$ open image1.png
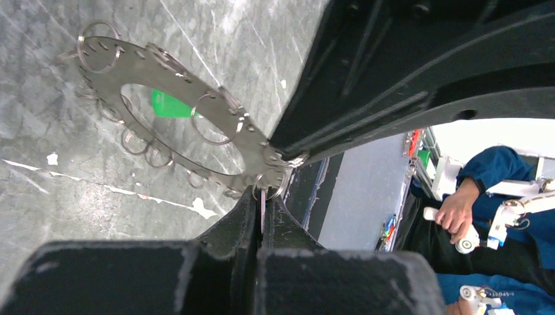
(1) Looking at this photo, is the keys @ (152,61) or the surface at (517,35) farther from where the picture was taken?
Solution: keys @ (152,61)
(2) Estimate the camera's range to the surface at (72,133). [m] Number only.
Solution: 0.192
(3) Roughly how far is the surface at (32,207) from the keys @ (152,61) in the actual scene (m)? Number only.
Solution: 0.134
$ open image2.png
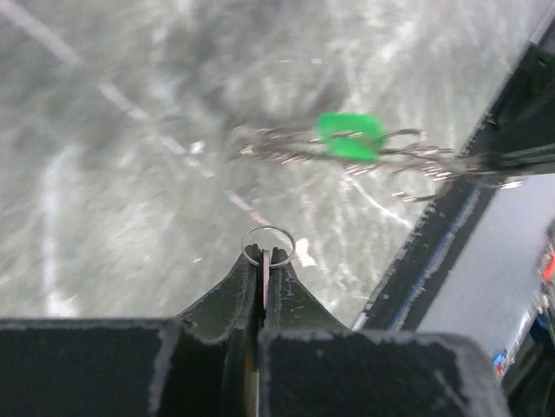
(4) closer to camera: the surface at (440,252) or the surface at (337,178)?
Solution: surface at (337,178)
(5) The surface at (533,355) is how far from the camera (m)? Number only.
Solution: 0.979
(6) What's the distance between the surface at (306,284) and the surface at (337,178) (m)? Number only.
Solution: 0.096
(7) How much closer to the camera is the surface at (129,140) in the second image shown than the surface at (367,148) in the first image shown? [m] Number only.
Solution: 0.352
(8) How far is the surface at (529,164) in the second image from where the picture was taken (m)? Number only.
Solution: 0.150
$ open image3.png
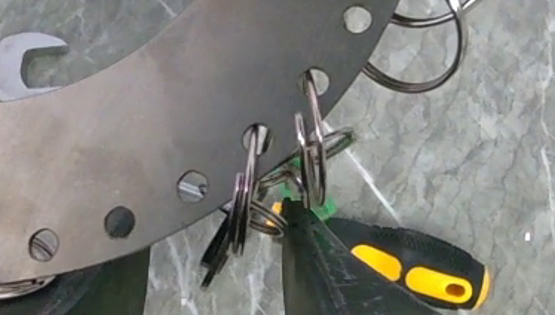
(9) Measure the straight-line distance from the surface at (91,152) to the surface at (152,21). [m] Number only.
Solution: 0.266
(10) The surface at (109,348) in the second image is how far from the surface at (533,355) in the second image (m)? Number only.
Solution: 1.238
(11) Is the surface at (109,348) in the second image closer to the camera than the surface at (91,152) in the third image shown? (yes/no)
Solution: yes
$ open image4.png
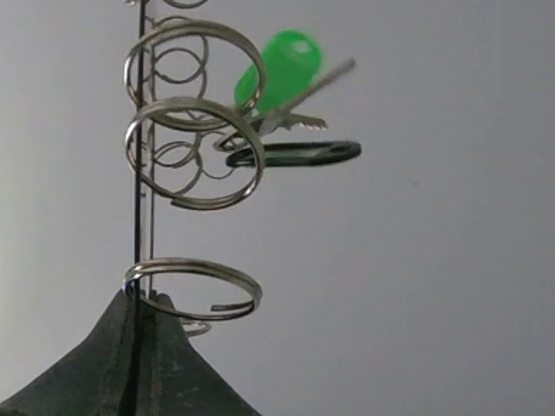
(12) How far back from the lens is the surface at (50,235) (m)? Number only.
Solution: 0.512
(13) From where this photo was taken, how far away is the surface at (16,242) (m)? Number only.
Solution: 0.520
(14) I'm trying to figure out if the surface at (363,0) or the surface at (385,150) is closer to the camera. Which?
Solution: surface at (363,0)
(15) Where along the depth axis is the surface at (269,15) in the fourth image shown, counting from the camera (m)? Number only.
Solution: 0.415
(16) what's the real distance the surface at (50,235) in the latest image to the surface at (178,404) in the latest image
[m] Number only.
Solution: 0.472
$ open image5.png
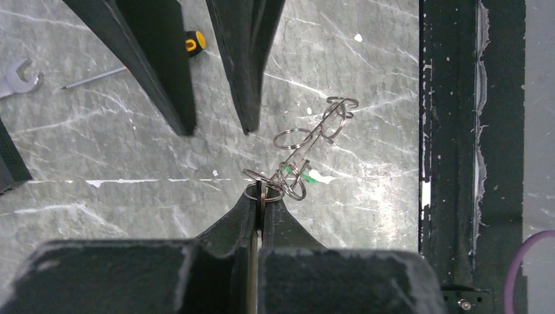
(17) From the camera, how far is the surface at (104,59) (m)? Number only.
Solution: 0.366
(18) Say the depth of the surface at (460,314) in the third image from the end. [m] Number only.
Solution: 0.310
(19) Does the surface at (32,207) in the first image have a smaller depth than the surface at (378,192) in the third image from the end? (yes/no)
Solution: yes
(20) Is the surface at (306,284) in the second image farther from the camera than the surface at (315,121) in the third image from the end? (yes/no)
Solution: yes
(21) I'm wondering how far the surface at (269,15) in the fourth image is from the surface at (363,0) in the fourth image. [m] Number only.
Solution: 0.059
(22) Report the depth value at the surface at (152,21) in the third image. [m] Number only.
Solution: 0.344
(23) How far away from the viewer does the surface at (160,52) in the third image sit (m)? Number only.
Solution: 0.094
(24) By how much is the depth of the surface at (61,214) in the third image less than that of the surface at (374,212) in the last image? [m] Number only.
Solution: 0.263
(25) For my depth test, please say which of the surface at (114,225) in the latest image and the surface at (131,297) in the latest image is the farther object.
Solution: surface at (114,225) in the latest image
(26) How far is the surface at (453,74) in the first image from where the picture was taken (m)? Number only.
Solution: 0.099
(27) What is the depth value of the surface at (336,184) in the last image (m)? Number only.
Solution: 0.355
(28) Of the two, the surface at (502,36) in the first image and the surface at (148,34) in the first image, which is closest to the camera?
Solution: surface at (502,36) in the first image
